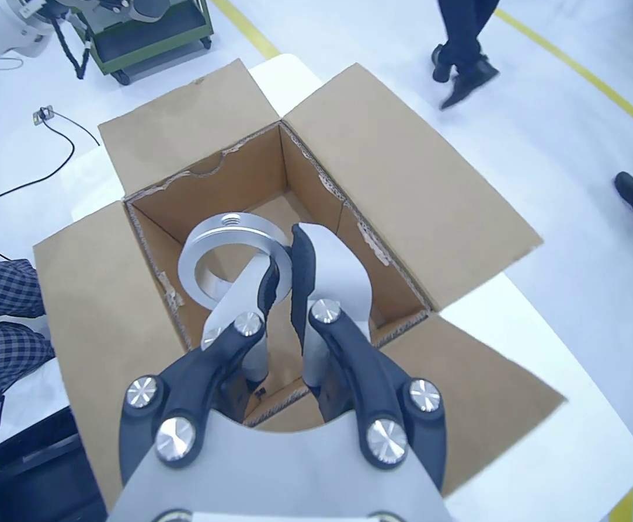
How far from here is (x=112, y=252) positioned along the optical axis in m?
0.299

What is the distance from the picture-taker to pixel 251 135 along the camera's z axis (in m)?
0.354

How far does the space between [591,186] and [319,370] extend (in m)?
1.733

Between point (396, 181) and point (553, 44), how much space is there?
2241 millimetres

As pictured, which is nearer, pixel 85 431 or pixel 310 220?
pixel 85 431

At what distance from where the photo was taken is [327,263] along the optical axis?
10.2 cm

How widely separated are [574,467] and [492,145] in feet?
4.375

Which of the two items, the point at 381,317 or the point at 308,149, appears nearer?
the point at 308,149

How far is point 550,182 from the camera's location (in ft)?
4.065

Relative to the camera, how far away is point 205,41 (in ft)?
4.575

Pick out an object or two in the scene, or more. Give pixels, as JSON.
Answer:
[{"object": "metal ring", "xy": [186, 266]}]

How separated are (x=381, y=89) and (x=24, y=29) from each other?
44.6 cm

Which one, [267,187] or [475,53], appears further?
[475,53]

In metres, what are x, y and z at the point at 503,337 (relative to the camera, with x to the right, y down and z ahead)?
(0.278, 0.115, 0.427)

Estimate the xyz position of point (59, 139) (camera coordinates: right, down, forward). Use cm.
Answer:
(-125.3, -59.1, 117.8)

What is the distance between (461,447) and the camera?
0.182 m

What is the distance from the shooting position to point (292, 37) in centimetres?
151.0

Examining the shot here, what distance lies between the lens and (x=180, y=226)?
0.421 m
